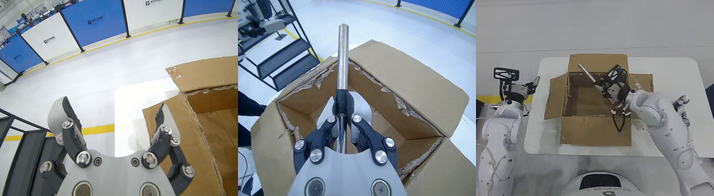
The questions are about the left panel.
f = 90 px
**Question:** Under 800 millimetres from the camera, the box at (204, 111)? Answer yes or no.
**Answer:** yes

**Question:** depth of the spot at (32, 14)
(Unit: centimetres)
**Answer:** 210.0

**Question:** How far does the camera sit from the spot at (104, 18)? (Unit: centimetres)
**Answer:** 208.2

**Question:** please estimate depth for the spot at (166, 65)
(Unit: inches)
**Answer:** 58.0

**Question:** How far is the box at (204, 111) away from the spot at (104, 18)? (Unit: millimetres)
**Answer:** 2774

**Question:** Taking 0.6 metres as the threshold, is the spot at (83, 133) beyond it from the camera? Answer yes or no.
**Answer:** yes

